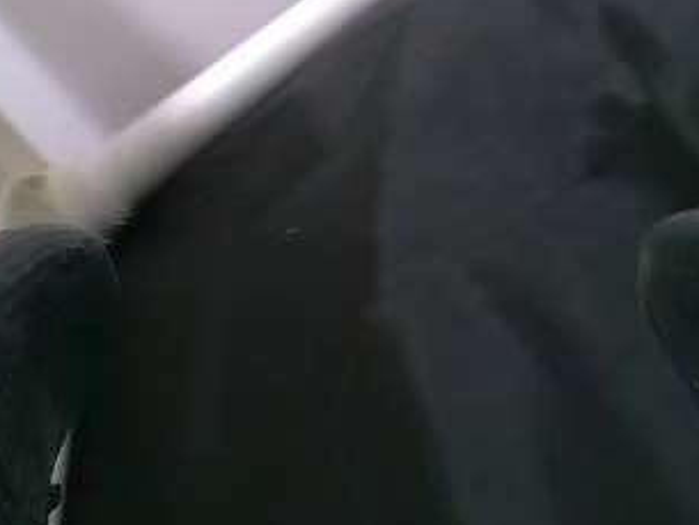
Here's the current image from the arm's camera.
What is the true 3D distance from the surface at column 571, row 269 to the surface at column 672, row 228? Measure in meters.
0.134 meters

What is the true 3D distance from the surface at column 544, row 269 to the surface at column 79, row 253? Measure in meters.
0.167 meters

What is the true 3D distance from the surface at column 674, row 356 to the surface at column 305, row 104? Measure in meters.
0.360 meters

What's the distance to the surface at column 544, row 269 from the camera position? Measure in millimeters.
240 millimeters

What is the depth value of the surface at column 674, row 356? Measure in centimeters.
10.1 centimeters

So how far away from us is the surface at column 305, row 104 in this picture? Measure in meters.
0.446 meters

